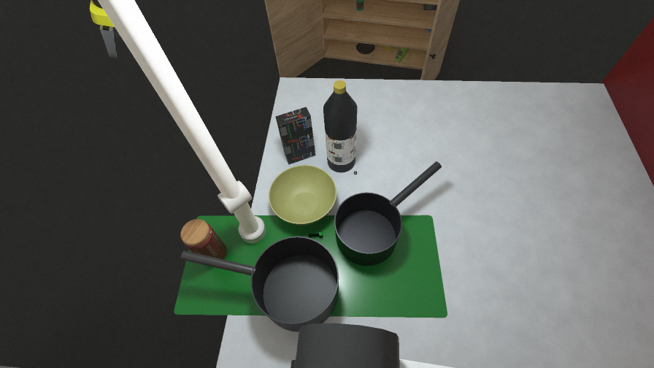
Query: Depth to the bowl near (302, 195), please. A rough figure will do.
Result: 103 centimeters
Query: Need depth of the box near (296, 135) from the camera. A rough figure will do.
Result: 100 centimeters
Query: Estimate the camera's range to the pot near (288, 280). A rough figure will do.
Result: 90 centimeters
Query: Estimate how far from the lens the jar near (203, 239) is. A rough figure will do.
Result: 81 centimeters
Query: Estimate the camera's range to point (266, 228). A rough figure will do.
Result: 98 centimeters
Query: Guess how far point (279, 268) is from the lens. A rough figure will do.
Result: 91 centimeters
